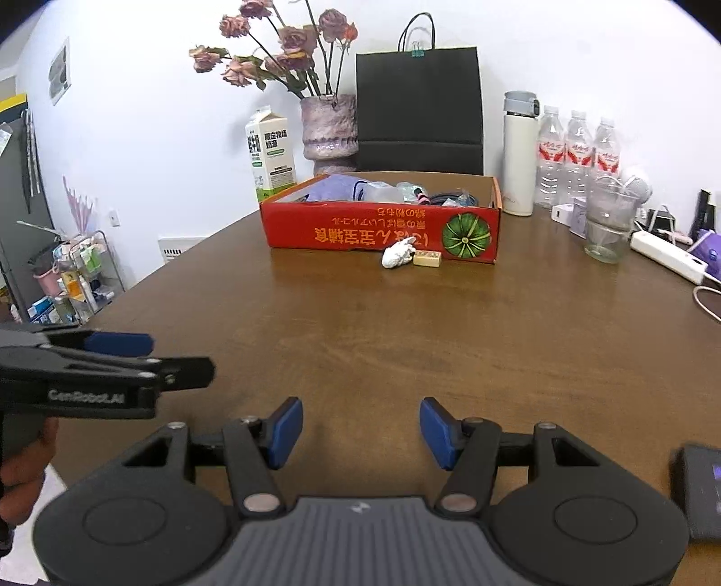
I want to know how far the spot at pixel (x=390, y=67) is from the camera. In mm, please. 513 mm.
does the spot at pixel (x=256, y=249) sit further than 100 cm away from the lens No.
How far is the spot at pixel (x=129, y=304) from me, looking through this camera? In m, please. 0.394 m.
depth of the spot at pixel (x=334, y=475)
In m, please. 0.182 m.
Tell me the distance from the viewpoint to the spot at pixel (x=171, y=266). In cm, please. 48.6 cm.
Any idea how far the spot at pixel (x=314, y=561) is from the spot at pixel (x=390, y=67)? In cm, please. 71.9 cm.
